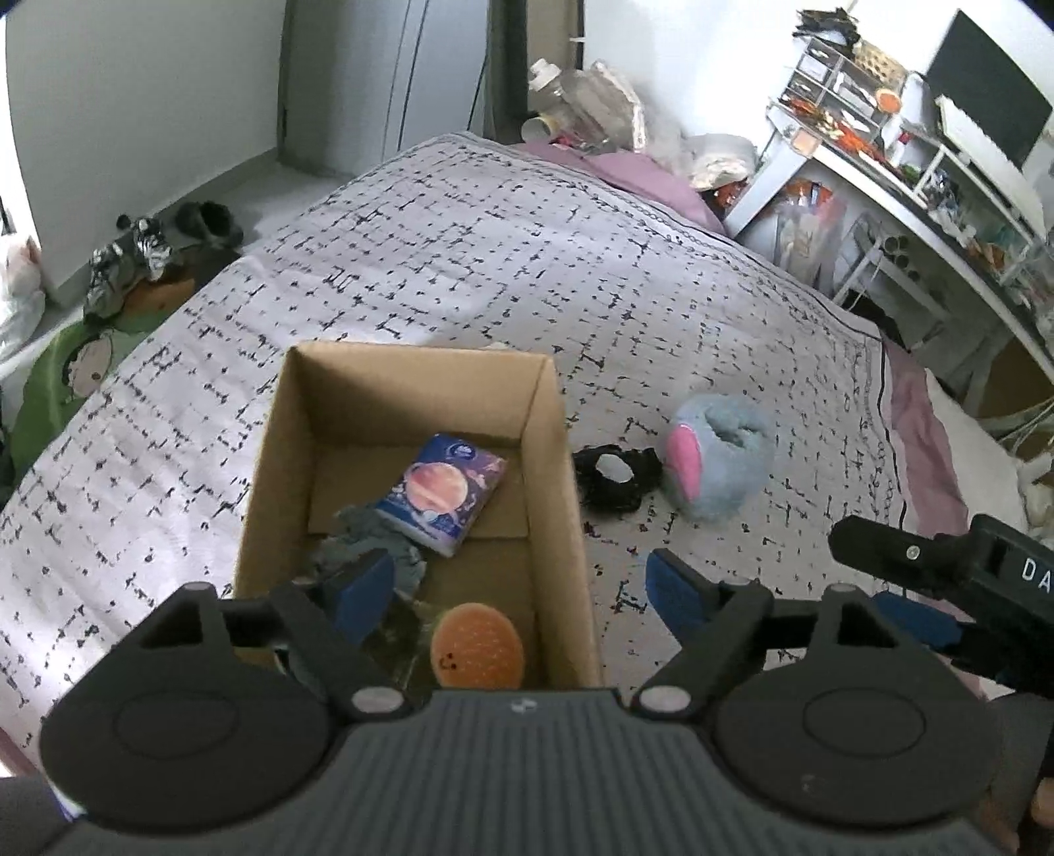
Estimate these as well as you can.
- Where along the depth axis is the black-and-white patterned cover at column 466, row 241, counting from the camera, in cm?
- 49.1 centimetres
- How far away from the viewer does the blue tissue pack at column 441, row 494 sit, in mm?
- 281 millimetres
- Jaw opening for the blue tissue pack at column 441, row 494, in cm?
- 5.0 centimetres
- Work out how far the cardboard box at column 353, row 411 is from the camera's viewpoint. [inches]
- 11.5 inches
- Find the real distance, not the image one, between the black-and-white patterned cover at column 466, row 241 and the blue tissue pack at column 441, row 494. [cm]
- 32.1 centimetres
